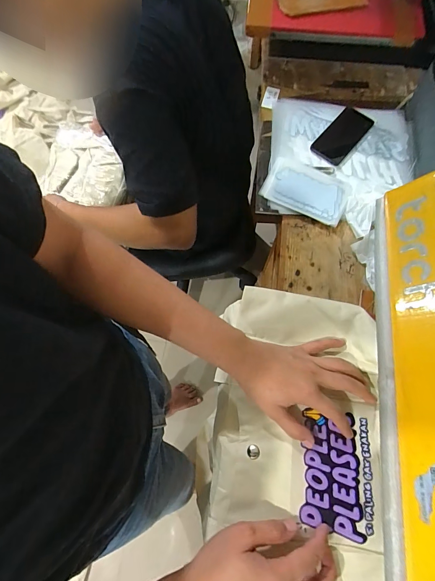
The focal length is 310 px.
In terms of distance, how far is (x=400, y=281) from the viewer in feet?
0.586

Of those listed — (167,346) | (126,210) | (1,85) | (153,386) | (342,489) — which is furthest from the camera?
(1,85)

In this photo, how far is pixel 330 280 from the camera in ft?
1.966

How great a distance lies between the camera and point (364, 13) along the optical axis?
27.22 inches

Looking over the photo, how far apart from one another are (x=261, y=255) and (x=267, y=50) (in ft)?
2.666

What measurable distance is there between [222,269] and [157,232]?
0.514m

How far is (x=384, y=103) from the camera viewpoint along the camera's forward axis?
76.2cm

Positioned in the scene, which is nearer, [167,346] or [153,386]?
[153,386]

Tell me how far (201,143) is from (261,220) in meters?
0.683

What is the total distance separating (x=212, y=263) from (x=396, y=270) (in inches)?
34.73

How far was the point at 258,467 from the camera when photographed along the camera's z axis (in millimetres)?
357

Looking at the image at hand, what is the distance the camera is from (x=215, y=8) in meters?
0.583

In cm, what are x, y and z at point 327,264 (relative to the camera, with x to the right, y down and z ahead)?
(21.5, -5.1, 60.9)

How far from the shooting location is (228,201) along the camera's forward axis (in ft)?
2.884

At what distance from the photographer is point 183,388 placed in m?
1.259

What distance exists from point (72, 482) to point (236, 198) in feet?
2.481

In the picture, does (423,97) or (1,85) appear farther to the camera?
(1,85)

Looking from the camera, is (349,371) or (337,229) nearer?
(349,371)

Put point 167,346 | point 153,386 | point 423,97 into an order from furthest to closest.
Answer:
point 167,346 → point 423,97 → point 153,386

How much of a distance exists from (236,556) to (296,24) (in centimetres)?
92.3

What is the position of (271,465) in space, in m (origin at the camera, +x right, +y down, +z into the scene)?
(0.062, 0.200, 0.355)

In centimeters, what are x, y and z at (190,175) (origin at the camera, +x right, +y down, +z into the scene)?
(-6.7, -29.0, 78.7)

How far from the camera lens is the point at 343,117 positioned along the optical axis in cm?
69.8
